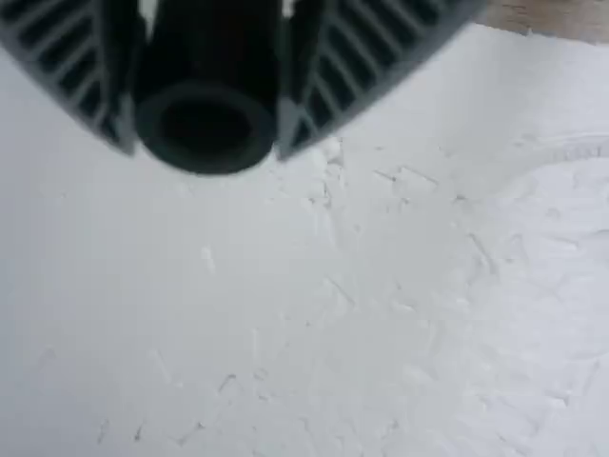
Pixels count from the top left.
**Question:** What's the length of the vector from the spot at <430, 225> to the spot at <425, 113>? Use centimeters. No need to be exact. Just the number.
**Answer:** 7

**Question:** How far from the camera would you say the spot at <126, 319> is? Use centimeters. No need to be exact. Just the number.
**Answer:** 26

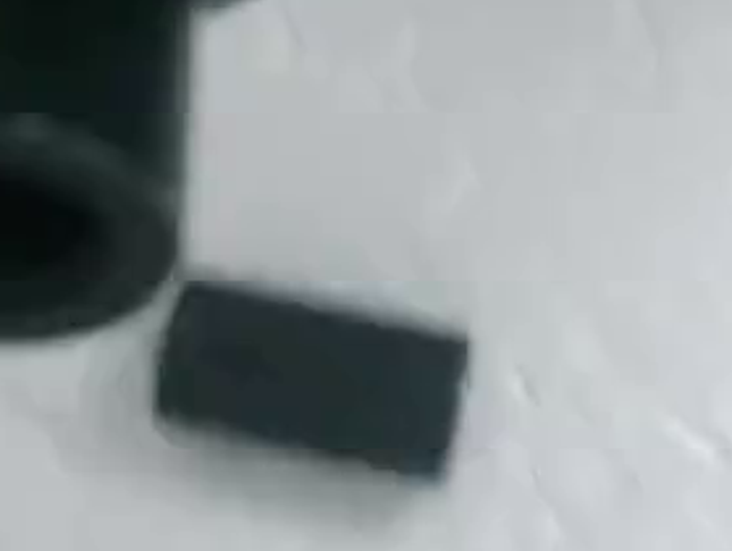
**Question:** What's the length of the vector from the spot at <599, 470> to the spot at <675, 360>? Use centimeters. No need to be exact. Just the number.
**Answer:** 3

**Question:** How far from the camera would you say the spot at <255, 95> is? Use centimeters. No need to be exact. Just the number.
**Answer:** 27

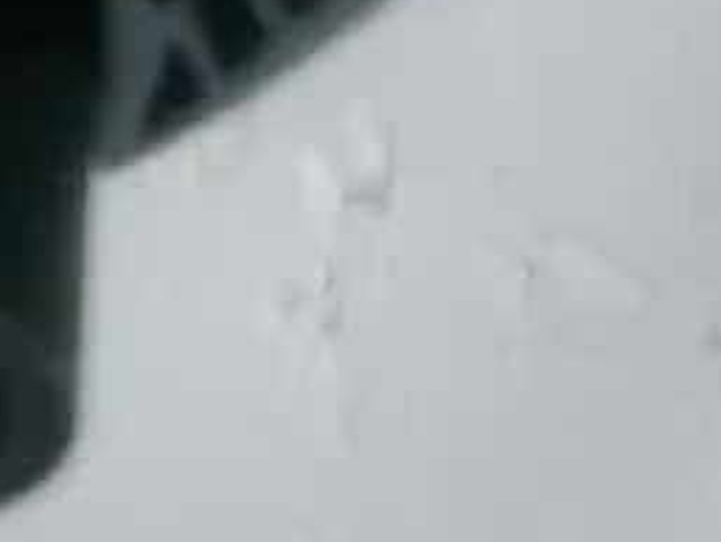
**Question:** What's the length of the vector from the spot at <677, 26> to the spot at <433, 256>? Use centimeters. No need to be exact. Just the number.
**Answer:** 7

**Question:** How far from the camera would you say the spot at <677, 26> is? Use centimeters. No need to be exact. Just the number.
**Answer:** 29

